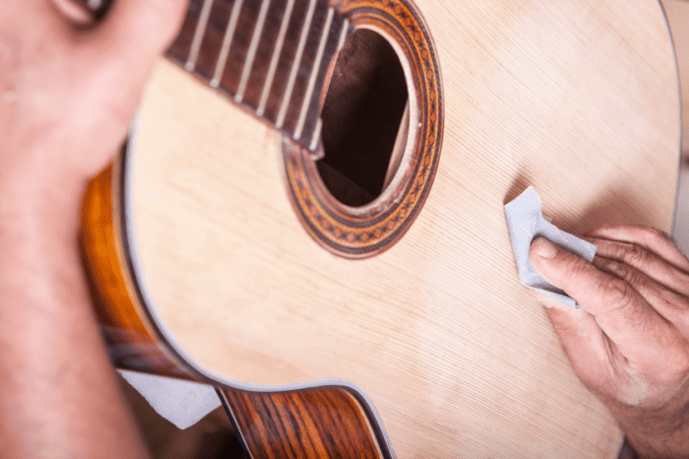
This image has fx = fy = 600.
distance camera the sound hole located at x=363, y=119
[cm] 29.4 centimeters
How long does the sound hole located at x=363, y=119 measure from end to end? [cm] 8.4 centimeters
